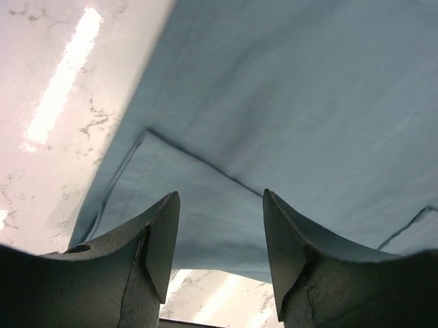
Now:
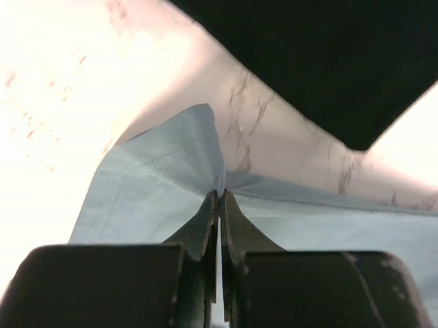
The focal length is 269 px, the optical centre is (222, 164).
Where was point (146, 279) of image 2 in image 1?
on the gripper
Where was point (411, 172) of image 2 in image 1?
out of view
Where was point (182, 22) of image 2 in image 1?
out of view
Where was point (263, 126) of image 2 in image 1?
out of view
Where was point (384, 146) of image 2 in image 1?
out of view
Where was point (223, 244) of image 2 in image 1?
on the gripper
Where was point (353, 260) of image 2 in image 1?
on the gripper
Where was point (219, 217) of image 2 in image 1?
on the gripper
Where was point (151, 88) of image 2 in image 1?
out of view
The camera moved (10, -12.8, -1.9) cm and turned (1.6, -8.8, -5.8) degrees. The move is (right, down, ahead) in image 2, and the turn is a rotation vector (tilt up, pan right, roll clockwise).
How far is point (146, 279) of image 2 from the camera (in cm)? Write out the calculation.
In image 1: it moves with the camera, so can't triangulate
Depth by eye: about 3.1 cm
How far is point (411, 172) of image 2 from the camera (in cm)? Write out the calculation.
In image 1: out of view, so can't triangulate
Depth by eye: about 24.5 cm
